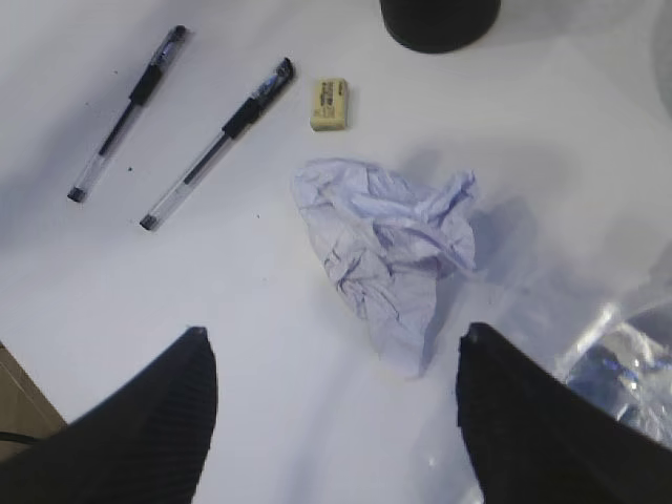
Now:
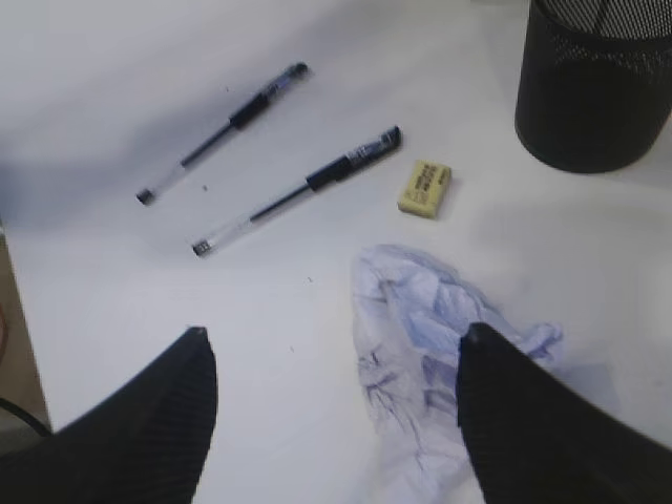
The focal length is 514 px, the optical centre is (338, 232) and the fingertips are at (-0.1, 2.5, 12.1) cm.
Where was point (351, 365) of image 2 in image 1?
[318, 271]
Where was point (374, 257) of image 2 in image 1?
[306, 170]
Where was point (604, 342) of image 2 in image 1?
[511, 180]
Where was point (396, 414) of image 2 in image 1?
[369, 294]
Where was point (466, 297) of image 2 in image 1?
[392, 178]
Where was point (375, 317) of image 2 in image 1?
[325, 220]
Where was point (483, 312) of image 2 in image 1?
[410, 185]
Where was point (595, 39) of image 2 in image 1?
out of view
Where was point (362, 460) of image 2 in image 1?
[353, 342]
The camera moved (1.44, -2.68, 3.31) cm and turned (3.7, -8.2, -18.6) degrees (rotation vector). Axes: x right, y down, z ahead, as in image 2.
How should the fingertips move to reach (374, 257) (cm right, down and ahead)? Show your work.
Same point in image 1: (306, 170)
Lens distortion: small
Without the rotation = (306, 170) rotated by (-3.7, 8.2, 18.6) degrees = (395, 208)
Parallax in y = 208 - 257 = -49 px
Pixels from centre = 208 - 232 = -24 px
Depth = (focal length * move down - pixels from centre * move ahead) / parallax = (514 * (-2.68) - (-24) * 3.31) / (-49) = (-1377.52 - (-79.44)) / (-49) = -1298.08 / (-49) = 26.5 cm
Right of the camera = (x - centre x) * depth / focal length = (374 - 338) * 26.5 / 514 = 1.9 cm
Down from the camera = (y - centre y) * depth / focal length = (257 - 232) * 26.5 / 514 = 1.3 cm
Offset = (right, down, depth) - fingertips = (1.9, 1.3, 26.5) - (-0.1, 2.5, 12.1) = (2.0, -1.2, 14.4) cm
Between the fingers? no
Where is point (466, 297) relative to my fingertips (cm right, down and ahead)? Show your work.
Same point in image 1: (392, 178)
Lens distortion: small
Without the rotation = (392, 178) rotated by (-3.7, 8.2, 18.6) degrees = (476, 242)
Parallax in y = 242 - 297 = -55 px
Pixels from centre = 242 - 232 = 10 px
Depth = (focal length * move down - pixels from centre * move ahead) / parallax = (514 * (-2.68) - 10 * 3.31) / (-55) = (-1377.52 - 33.1) / (-55) = -1410.62 / (-55) = 25.6 cm
Right of the camera = (x - centre x) * depth / focal length = (466 - 338) * 25.6 / 514 = 6.4 cm
Down from the camera = (y - centre y) * depth / focal length = (297 - 232) * 25.6 / 514 = 3.2 cm
Offset = (right, down, depth) - fingertips = (6.4, 3.2, 25.6) - (-0.1, 2.5, 12.1) = (6.5, 0.7, 13.5) cm
Between the fingers? no
